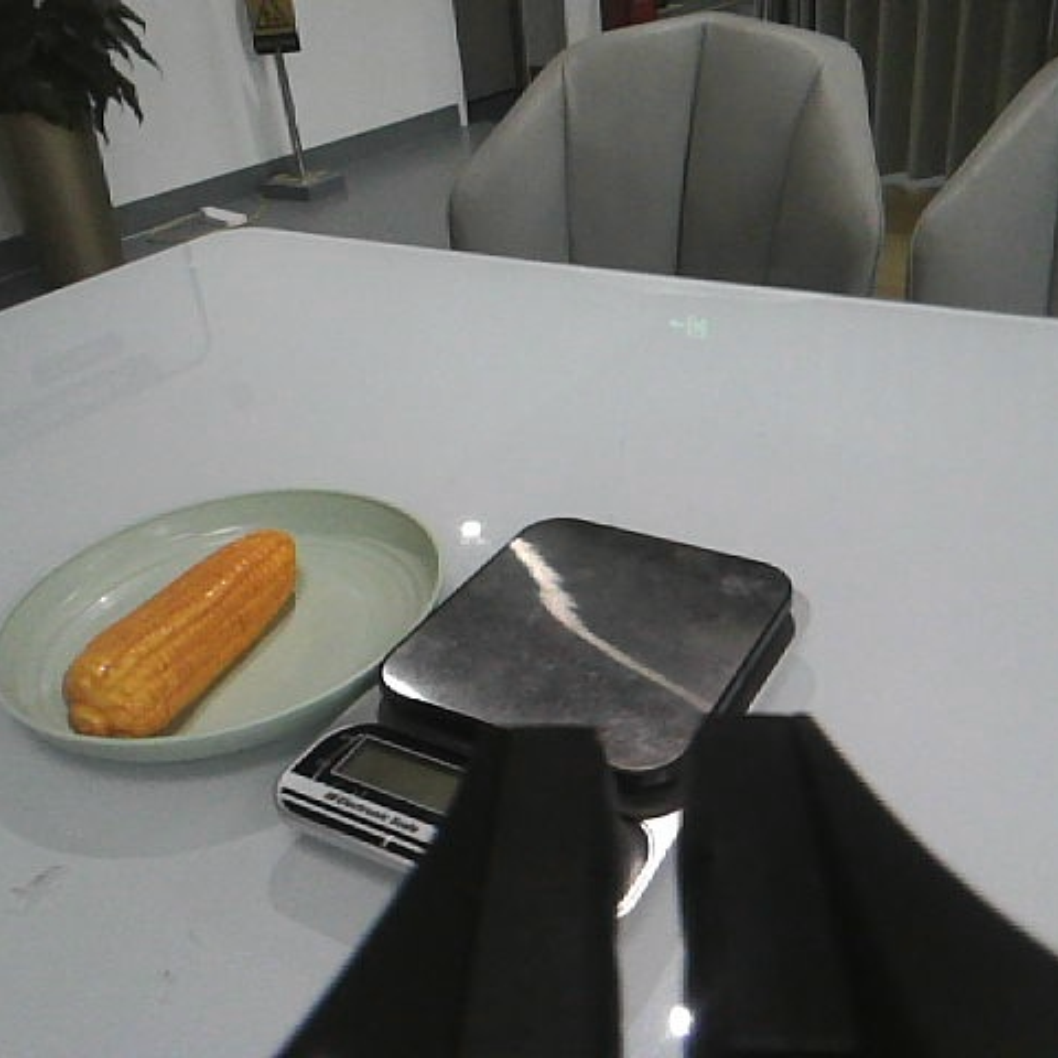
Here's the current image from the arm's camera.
I'm trying to figure out the layout here. Is the corn at column 168, row 651 on the left or the right of the scale at column 622, row 633 in the photo?
[A] left [B] right
A
Is the corn at column 168, row 651 too big across to fit between gripper fingers set to 2.5 inches?
[A] Yes [B] No
B
in this photo, which way does the scale at column 622, row 633 have to slide to end up at the plate at column 369, row 560: right or left?
[A] right [B] left
B
